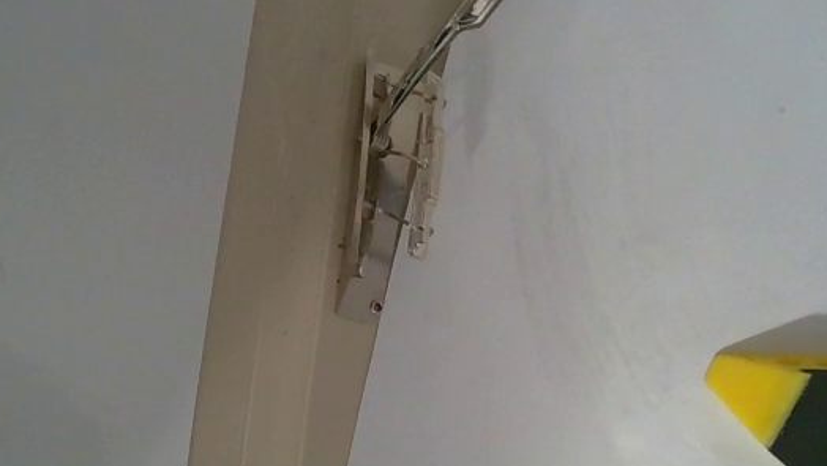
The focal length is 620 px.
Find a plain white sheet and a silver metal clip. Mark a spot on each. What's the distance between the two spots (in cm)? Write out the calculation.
Plain white sheet: pixel (73, 76), depth: about 17.7 cm
Silver metal clip: pixel (401, 116), depth: about 24.1 cm
Difference across the image: about 9.5 cm
Depth difference = 24.1 - 17.7 = 6.4 cm
Straight-line distance = sqrt(difference across the image^2 + depth difference^2) = sqrt(9.5^2 + 6.4^2) = 11.5 cm
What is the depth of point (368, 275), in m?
0.237
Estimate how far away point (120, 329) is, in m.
0.187
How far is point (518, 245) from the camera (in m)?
0.290
